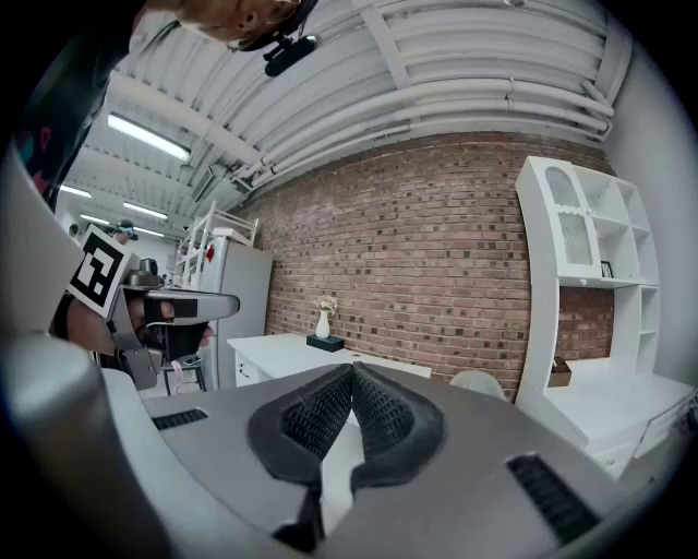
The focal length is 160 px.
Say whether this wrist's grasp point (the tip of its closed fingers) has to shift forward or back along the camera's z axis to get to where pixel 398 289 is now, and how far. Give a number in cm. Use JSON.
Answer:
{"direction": "forward", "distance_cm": 100.1}

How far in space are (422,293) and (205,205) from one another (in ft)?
13.09

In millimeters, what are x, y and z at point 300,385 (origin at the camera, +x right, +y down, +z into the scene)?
(-26, 53, 73)

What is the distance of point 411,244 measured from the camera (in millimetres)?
1109

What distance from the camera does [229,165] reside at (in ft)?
6.44

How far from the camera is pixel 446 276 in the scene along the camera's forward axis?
975 millimetres

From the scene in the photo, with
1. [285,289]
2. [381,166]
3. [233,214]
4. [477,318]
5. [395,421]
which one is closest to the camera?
[395,421]

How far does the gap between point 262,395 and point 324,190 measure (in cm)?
184.6

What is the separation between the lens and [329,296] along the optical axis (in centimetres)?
127.7

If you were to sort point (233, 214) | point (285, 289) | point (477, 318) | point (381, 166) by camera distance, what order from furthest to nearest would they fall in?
point (233, 214) → point (285, 289) → point (381, 166) → point (477, 318)

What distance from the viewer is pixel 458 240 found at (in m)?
0.96

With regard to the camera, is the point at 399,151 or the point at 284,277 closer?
the point at 399,151

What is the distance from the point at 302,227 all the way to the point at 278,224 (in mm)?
459

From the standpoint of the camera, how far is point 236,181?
197.2cm

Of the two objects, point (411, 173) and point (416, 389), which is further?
point (411, 173)

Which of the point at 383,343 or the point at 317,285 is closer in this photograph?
the point at 383,343

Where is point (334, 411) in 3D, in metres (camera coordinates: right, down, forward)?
(-0.011, 0.075, 0.080)

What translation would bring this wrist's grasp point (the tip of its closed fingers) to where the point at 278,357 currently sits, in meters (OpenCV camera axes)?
(-0.441, 0.408, 0.789)

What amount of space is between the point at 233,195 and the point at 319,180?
1768 millimetres

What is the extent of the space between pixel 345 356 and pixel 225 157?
3.15 m

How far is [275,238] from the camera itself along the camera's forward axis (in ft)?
6.05

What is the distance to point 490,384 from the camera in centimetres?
65.2

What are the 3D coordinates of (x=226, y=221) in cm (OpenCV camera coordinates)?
(-166.9, -79.2, 179.5)

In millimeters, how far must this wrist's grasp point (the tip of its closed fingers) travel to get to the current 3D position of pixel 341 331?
1209

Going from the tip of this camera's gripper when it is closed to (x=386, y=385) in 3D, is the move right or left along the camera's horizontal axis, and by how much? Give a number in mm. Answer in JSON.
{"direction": "right", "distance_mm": 24}

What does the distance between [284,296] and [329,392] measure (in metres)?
1.70

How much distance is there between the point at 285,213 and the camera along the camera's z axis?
72.16 inches
